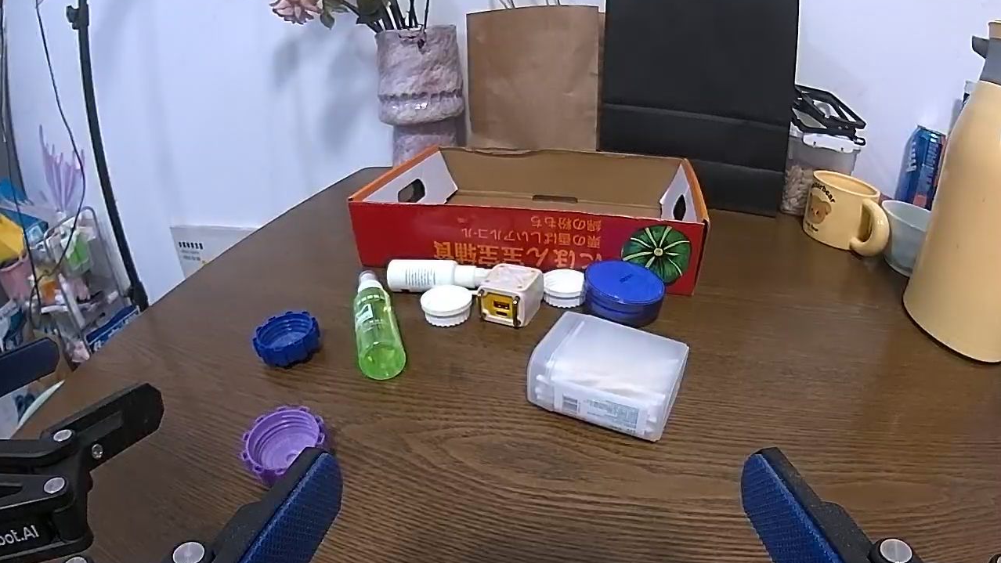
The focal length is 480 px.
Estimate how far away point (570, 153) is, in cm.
58.1
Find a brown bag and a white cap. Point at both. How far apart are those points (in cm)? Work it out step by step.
Brown bag: at (530, 58), depth ≈ 62.0 cm
White cap: at (447, 305), depth ≈ 37.0 cm
Offset across the image ≈ 35.8 cm
Depth offset = 62.0 - 37.0 = 25.0 cm
Distance = √(offset across the image² + depth offset²) = √(35.8² + 25.0²) = 43.7 cm
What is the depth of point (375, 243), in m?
0.441
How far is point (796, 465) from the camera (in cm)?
24.7
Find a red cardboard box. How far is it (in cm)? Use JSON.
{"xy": [560, 217], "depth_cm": 39.2}
